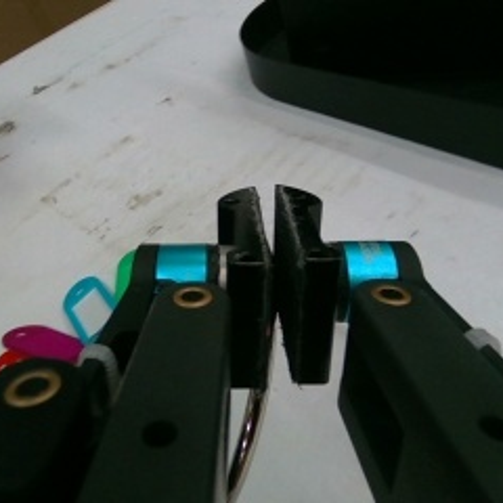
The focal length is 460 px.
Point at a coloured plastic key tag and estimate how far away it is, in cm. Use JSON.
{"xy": [89, 304], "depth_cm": 21.6}
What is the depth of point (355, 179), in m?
0.223
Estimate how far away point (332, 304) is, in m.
0.087
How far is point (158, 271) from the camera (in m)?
0.093
